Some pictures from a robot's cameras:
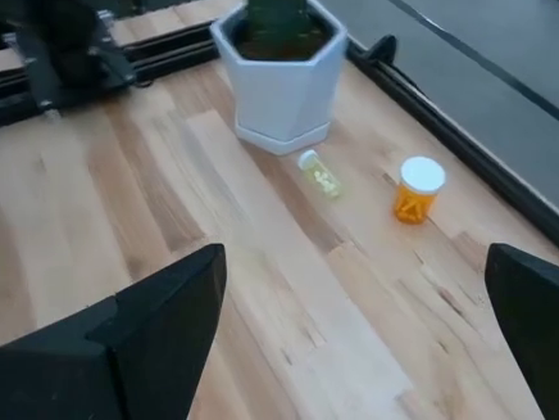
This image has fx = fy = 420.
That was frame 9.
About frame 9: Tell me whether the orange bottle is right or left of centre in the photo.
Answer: right
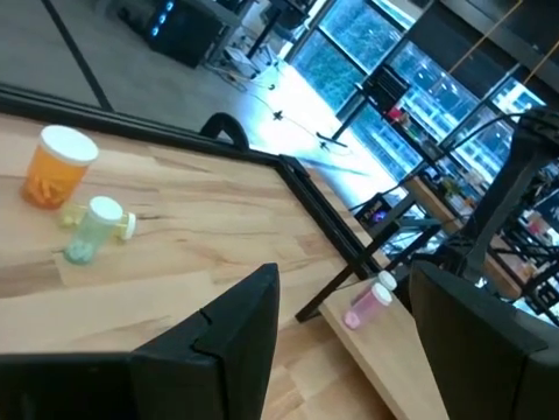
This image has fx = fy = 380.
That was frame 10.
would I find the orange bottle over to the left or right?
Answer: left
